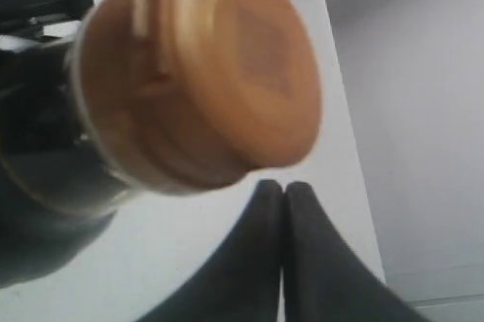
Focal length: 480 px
How would you describe where the bottle seen at column 182, row 90 is, relative to the fingers, on all three gripper axes, in centimetres? -> Approximately 1.5 centimeters to the left, 4.8 centimeters up and 3.6 centimeters back.
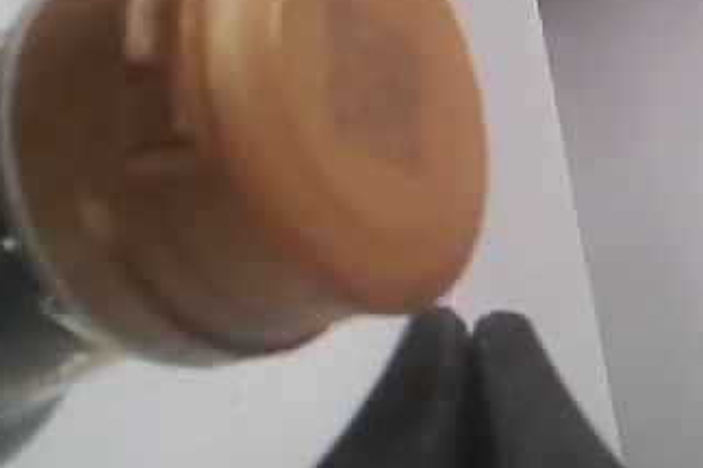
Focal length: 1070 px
How would you describe where the bottle seen at column 215, row 157 is, relative to the fingers, on all three gripper axes, in centimetres? -> Approximately 1.9 centimeters to the left, 4.1 centimeters up and 2.8 centimeters back.
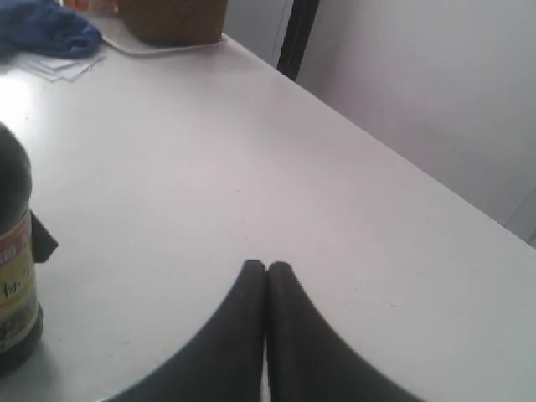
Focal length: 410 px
How would you describe where the bottle seen at column 21, row 313 is, relative to the fingers, on all three gripper axes, in centimetres? -> Approximately 14.1 centimeters to the left, 8.4 centimeters down and 10.1 centimeters forward.
